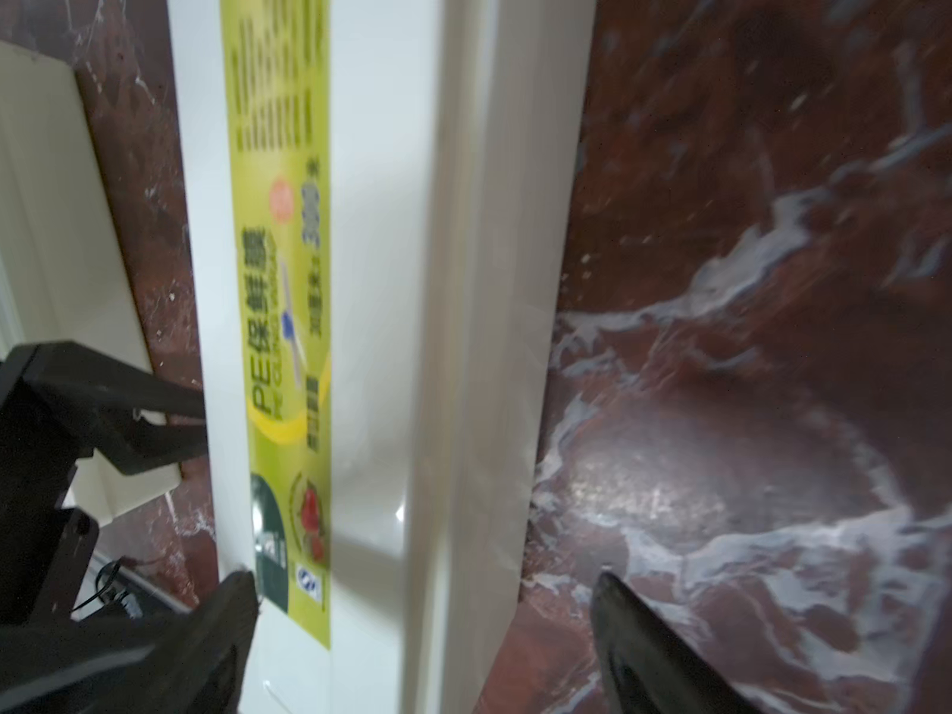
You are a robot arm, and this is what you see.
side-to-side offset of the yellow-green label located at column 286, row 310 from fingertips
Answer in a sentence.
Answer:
Measured sideways from the fingers, the position of the yellow-green label located at column 286, row 310 is 3.0 centimeters to the left.
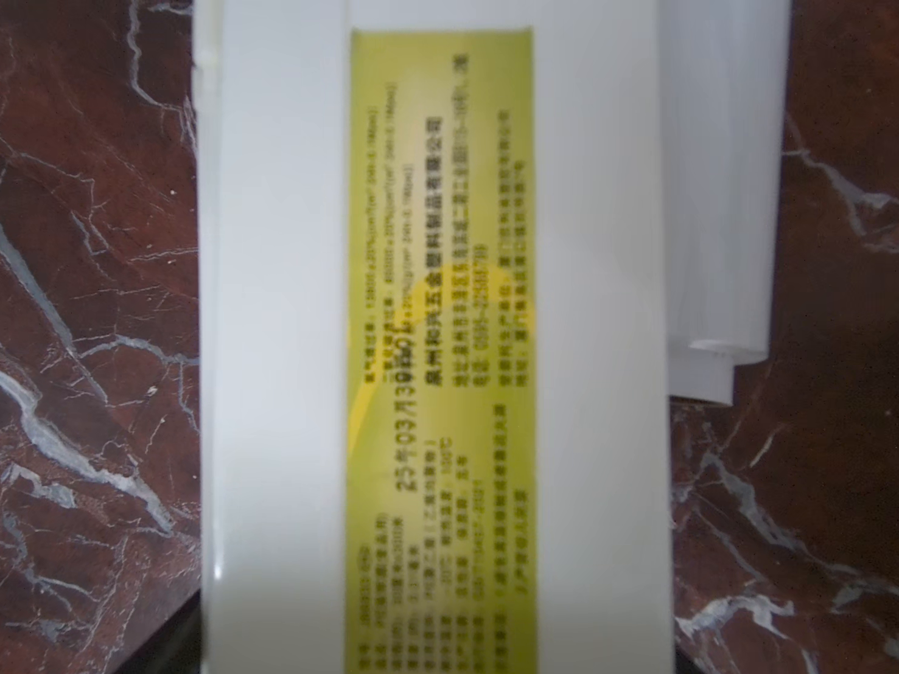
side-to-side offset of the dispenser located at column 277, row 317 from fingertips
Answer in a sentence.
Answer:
Measured sideways from the fingers, the position of the dispenser located at column 277, row 317 is 2.1 centimeters to the left.
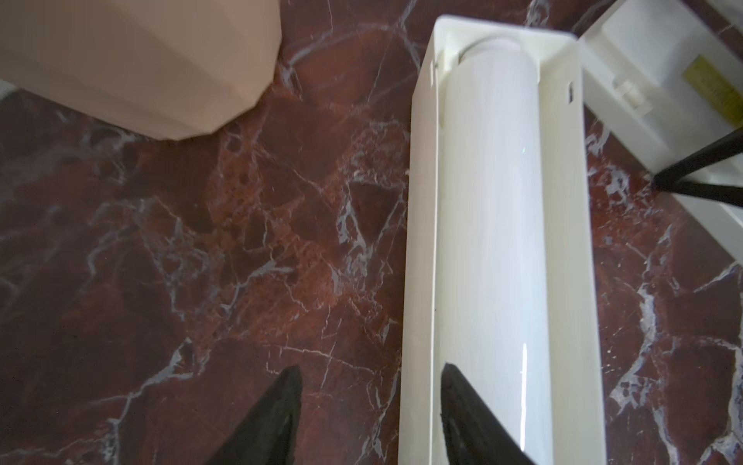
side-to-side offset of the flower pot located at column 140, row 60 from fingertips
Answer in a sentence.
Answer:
Measured sideways from the fingers, the position of the flower pot located at column 140, row 60 is 10.1 centimeters to the left.
